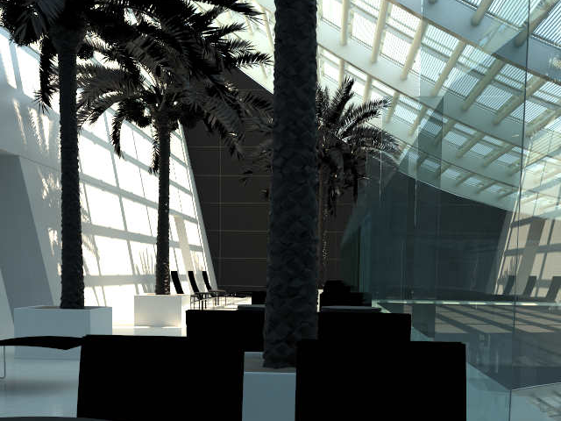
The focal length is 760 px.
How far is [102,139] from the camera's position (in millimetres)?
20761

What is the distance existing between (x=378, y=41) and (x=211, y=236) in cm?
1655

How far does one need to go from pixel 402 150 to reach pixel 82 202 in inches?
482

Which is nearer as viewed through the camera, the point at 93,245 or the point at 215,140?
the point at 93,245

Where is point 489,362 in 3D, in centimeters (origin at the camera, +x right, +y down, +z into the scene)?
(105, 75, 376)

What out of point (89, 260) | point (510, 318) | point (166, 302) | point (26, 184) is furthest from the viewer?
point (89, 260)

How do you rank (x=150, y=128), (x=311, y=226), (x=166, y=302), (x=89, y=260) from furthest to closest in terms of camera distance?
(x=150, y=128) → (x=89, y=260) → (x=166, y=302) → (x=311, y=226)

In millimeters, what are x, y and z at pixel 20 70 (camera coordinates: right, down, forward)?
(-5092, -2673, 15765)

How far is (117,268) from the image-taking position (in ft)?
62.8

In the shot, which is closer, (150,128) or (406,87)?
(406,87)

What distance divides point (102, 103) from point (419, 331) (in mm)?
11583

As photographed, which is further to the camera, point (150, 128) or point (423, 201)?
point (150, 128)

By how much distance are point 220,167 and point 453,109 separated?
1247 inches

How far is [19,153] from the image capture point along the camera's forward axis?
14529 mm

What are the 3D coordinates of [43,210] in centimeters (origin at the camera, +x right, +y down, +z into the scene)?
(-456, 1, 1497)

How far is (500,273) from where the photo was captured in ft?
12.4

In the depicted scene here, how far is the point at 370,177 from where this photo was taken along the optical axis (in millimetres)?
9555

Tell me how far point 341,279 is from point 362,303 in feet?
62.2

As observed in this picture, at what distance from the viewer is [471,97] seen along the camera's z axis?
152 inches

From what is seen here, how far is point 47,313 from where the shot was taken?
9.70 meters

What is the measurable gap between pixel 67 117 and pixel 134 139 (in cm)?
1443

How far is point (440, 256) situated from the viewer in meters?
3.81

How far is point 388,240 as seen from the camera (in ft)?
21.8
